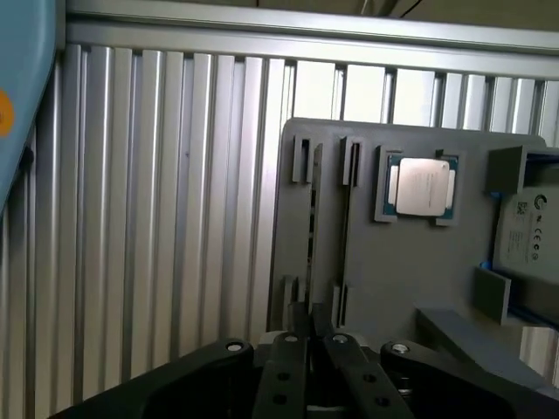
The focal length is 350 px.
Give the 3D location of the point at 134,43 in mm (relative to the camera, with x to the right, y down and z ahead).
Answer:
(-112, -133, 265)

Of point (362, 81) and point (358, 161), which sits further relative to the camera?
point (362, 81)

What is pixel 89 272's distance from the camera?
0.279 metres

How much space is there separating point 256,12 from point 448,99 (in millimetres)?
166

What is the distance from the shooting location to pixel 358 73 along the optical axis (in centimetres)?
26.9

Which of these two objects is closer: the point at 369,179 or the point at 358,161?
the point at 358,161

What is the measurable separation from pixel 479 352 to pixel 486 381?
0.143 meters

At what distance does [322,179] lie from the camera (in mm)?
269

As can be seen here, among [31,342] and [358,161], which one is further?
[31,342]

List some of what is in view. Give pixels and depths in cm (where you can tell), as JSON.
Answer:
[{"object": "silver processor", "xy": [421, 187], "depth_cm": 25.5}, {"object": "ram", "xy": [314, 223]}, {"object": "grey fixture tray", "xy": [384, 271], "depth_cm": 27.4}, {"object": "hard drive", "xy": [527, 228], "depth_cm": 23.3}]

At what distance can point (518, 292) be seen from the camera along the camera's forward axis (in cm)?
24.0

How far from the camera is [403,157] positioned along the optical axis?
0.838 feet

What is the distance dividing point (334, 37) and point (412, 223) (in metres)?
0.161

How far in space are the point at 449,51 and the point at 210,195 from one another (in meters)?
0.221

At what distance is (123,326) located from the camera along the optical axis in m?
0.283

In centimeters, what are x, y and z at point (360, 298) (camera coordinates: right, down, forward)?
(6.5, 6.8, 27.5)

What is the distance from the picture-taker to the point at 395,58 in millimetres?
268

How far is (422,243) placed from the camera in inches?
10.72
